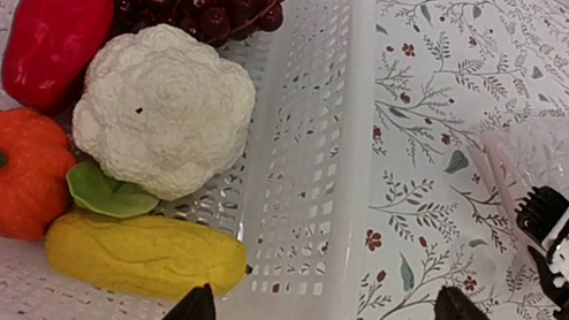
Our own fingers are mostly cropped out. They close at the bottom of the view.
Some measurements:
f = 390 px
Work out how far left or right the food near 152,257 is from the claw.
About 9.0 cm left, I think.
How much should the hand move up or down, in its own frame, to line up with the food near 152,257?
The gripper's vertical error to the food near 152,257, expressed in its own frame, is 6.1 cm down.
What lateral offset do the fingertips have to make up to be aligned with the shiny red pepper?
Roughly 16.2 cm left.
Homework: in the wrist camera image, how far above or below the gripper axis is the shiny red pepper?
About 5.0 cm up.
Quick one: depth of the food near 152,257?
I'd say 18.2 cm.
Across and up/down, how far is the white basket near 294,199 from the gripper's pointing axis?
The gripper should go 1.8 cm left and 5.7 cm down.
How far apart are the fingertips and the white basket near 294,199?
13.1 cm from the fingertips.
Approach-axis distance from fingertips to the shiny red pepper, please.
Around 14.4 cm forward.
